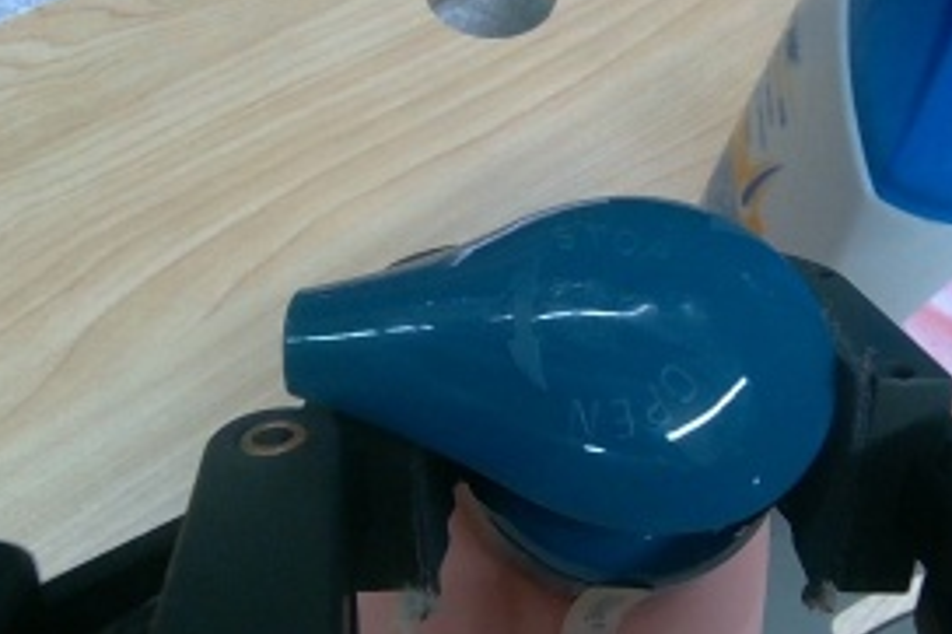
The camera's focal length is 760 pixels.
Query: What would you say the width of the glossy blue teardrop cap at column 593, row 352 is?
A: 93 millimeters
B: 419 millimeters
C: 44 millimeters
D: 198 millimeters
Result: C
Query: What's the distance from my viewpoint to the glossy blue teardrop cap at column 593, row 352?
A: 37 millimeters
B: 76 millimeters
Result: B
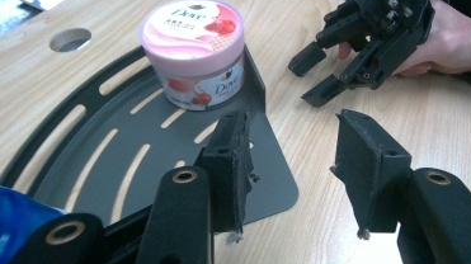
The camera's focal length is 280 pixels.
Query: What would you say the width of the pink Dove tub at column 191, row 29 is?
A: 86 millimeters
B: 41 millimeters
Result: A
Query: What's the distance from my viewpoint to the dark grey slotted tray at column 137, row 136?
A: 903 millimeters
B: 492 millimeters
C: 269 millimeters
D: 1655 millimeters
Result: C
